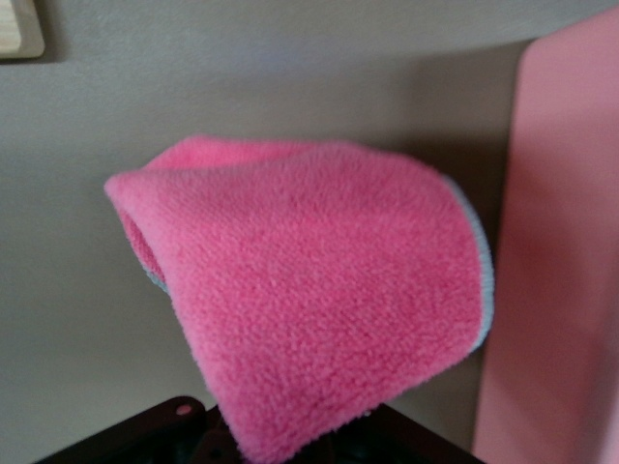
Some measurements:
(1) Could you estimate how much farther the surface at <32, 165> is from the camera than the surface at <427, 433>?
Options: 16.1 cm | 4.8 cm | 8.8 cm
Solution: 8.8 cm
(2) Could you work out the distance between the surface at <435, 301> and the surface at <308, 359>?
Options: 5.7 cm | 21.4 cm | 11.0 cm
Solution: 5.7 cm
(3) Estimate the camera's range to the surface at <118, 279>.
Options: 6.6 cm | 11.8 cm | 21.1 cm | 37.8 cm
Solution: 21.1 cm
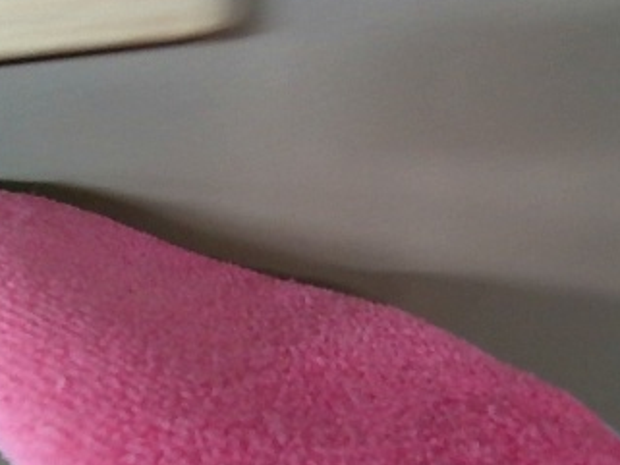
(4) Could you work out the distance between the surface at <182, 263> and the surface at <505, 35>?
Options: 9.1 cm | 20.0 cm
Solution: 9.1 cm
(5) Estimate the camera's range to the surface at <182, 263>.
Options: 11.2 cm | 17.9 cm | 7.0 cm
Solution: 17.9 cm
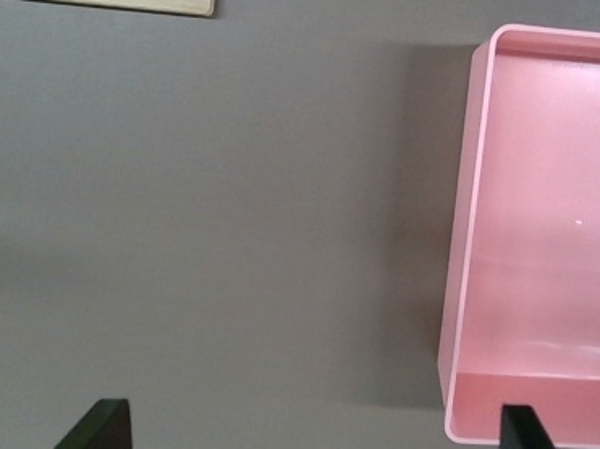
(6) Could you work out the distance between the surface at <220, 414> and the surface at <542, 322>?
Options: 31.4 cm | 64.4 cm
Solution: 31.4 cm
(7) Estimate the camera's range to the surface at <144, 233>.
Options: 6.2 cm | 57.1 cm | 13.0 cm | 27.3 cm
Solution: 57.1 cm
